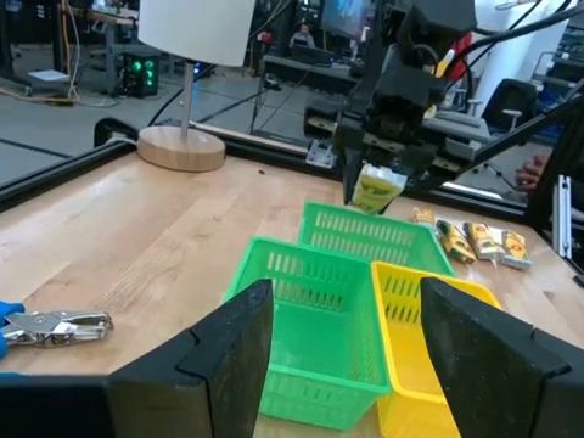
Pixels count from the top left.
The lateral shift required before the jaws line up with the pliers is seven inches to the left.
